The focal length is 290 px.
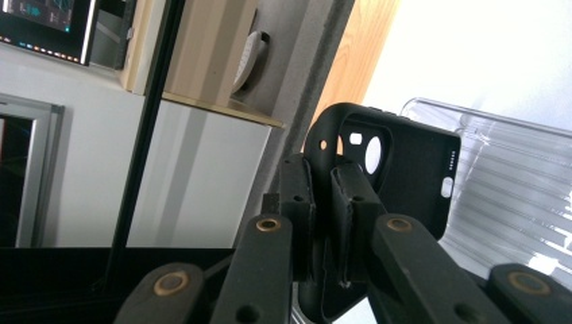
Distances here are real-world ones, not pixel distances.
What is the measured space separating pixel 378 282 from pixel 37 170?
1.301 meters

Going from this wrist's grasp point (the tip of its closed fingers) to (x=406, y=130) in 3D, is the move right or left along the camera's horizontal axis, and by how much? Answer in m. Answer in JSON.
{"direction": "right", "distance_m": 0.051}

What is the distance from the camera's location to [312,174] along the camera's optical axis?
0.345ft

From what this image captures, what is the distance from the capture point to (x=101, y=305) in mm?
978

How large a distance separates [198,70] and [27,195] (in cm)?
76.8

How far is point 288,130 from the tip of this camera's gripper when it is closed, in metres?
1.391

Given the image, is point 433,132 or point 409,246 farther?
point 433,132

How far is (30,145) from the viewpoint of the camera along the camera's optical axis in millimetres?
980

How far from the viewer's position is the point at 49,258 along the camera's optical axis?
3.100 ft

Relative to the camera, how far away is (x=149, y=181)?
125.8 centimetres

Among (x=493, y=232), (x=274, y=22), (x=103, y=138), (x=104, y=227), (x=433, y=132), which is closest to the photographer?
(x=433, y=132)

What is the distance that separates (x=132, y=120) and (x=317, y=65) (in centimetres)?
85.8

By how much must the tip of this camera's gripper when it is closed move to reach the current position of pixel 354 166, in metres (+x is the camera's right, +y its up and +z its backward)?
(0.014, 0.006, 0.012)

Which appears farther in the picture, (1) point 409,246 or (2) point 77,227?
(2) point 77,227

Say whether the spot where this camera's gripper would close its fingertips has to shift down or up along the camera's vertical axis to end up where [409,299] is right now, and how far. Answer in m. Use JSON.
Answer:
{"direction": "down", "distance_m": 0.018}

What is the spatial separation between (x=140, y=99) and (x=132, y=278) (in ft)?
2.216

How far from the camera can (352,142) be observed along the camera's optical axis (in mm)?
128

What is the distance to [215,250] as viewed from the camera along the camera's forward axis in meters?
1.328

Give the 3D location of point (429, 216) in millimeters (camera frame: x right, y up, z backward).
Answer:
(84, -32, -172)

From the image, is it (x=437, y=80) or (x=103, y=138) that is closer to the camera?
(x=437, y=80)

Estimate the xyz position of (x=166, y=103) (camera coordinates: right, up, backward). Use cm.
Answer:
(-48.6, 23.6, -117.8)

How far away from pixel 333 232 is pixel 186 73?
1256mm

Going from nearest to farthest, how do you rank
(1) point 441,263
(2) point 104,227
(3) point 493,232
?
(1) point 441,263 < (3) point 493,232 < (2) point 104,227

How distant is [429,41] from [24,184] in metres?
1.295

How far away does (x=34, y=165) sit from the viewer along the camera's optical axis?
1004mm

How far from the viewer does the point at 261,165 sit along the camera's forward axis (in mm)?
1529

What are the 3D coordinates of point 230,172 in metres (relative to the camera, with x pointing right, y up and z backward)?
(-0.281, -0.051, -1.447)
